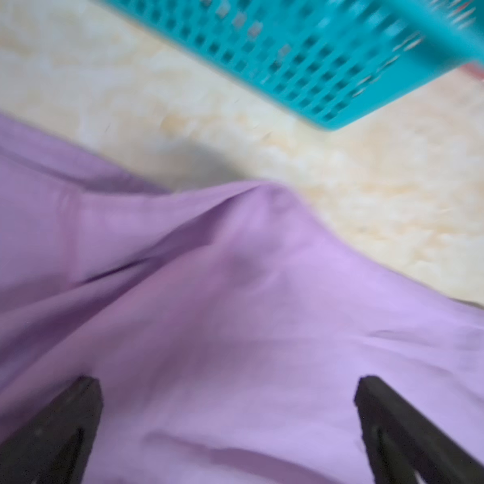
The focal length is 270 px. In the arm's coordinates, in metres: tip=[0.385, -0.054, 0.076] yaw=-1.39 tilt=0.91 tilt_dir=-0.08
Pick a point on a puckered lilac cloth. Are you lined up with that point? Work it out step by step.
Puckered lilac cloth: at (23, 271)
Where the gripper would land if lowered straight down: (193, 383)
Offset right in the picture ≈ -0.085 m
Offset up in the picture ≈ 0.047 m
Picture right, in the arm's axes = (cos(yaw), sin(yaw)) = (cos(-1.39), sin(-1.39)) = (0.180, -0.984)
Picture up, in the arm's axes = (-sin(yaw), cos(yaw)) = (0.984, 0.180)
Move = offset right × picture right + offset up × picture up = -0.085 × (0.180, -0.984) + 0.047 × (0.984, 0.180) = (0.031, 0.092) m
Target = tip + move = (0.385, -0.054) + (0.031, 0.092) = (0.416, 0.038) m
Length of the move = √(0.031² + 0.092²) = 0.097 m
Lined up (within 0.02 m)? 0.097 ≥ 0.02, so no
